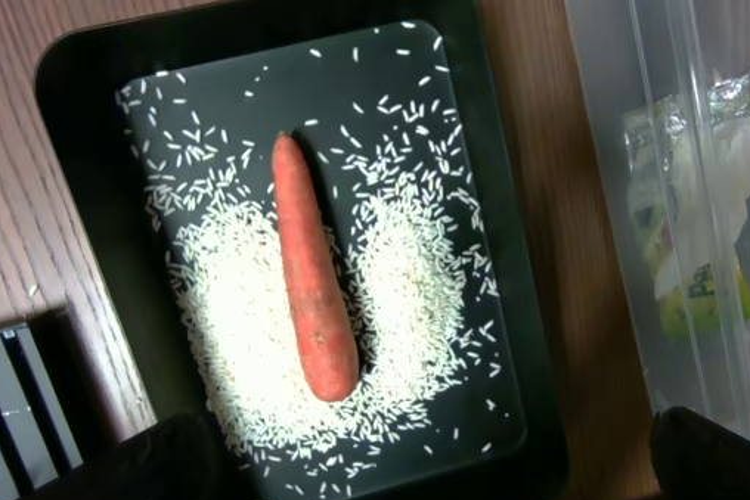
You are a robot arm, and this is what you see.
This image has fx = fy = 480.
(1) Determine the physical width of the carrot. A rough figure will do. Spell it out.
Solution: Two centimetres.
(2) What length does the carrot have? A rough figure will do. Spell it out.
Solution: Fourteen centimetres.
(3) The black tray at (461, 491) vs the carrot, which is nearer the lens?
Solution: The carrot.
